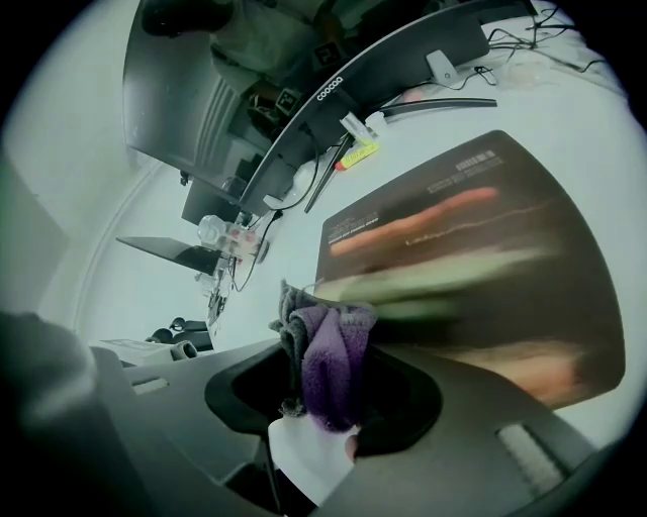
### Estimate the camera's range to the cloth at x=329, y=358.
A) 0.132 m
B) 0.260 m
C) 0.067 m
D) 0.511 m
C) 0.067 m

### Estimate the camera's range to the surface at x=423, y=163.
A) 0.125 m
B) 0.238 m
A) 0.125 m

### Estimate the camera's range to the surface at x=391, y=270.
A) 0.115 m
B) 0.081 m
A) 0.115 m

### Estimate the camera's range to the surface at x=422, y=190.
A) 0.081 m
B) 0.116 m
B) 0.116 m

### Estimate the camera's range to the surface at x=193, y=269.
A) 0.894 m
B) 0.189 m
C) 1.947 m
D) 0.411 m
D) 0.411 m

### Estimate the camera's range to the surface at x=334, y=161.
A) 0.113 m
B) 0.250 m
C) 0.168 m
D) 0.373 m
B) 0.250 m

